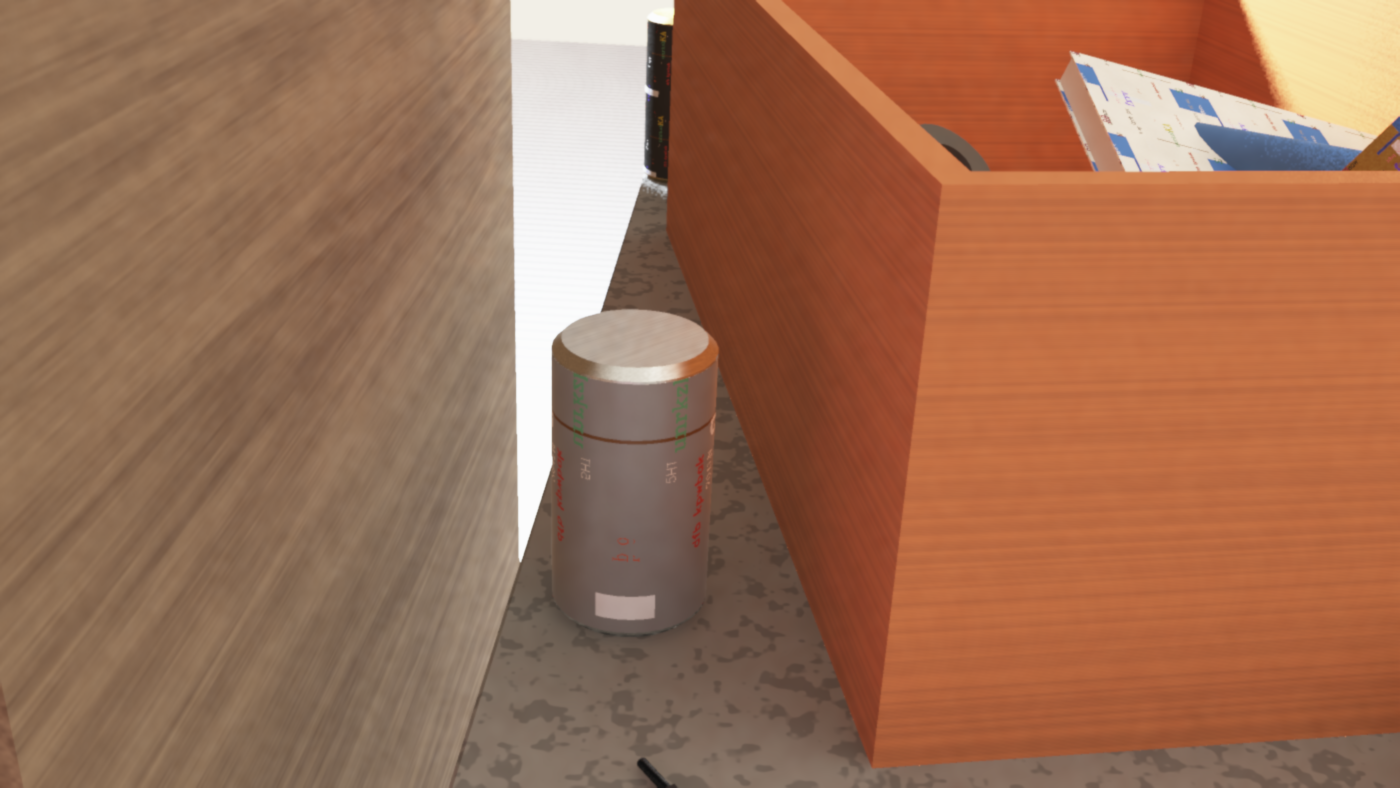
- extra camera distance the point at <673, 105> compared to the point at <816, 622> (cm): 40
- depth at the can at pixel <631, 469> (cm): 54
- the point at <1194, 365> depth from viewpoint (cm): 45
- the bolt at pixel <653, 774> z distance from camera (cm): 49
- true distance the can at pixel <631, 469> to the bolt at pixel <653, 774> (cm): 11
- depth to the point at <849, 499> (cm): 53
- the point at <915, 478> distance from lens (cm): 46
